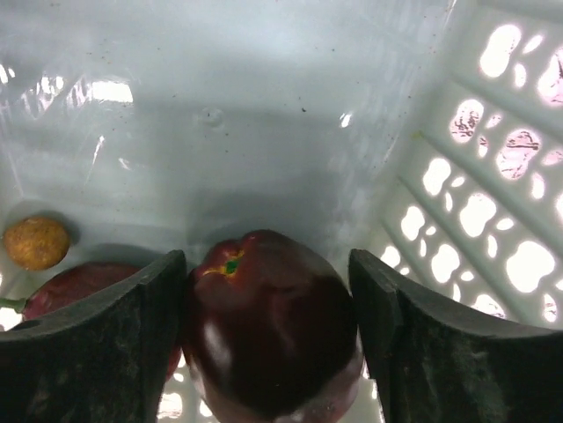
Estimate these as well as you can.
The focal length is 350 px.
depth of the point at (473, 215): 115mm.
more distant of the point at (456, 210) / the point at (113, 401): The point at (456, 210).
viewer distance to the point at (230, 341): 111mm.
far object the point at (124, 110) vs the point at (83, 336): The point at (124, 110).
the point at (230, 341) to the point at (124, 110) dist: 88mm.
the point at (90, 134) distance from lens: 126mm.
